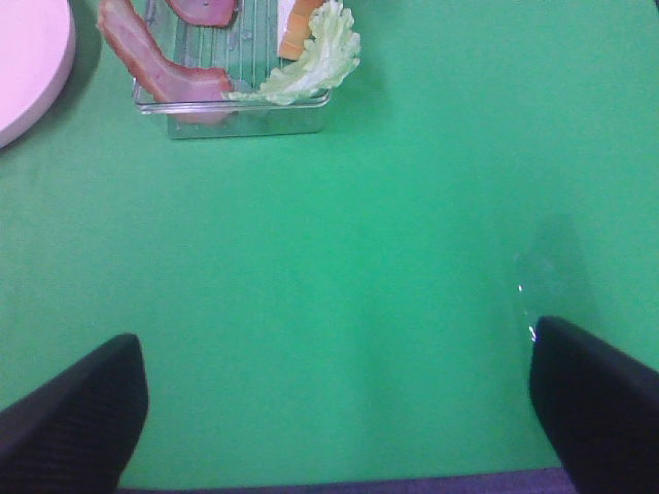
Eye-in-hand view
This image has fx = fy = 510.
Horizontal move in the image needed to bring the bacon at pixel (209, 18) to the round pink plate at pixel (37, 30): left.
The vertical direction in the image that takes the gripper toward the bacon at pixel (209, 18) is up.
